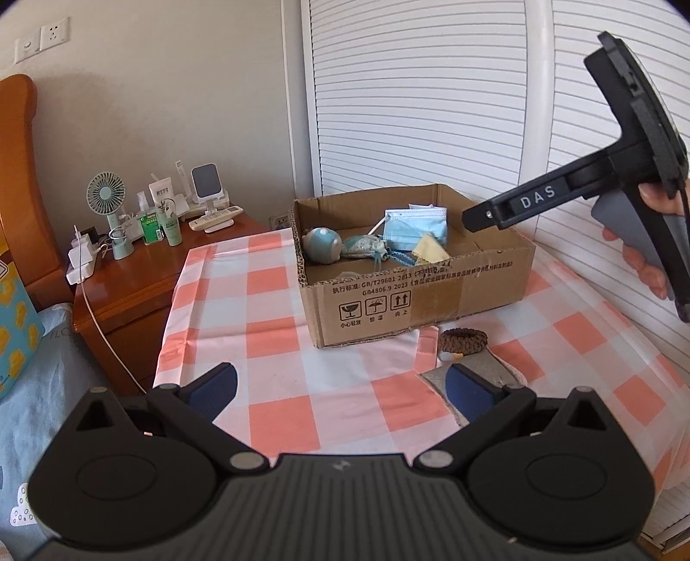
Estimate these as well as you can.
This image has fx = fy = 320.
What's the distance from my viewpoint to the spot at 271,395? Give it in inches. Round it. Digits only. 11
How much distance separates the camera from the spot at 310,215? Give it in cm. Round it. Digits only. 49
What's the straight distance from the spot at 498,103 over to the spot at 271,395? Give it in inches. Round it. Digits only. 24
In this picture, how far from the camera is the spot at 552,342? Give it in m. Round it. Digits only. 0.29
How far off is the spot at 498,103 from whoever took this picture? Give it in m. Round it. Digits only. 0.48
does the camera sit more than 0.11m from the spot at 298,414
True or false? True
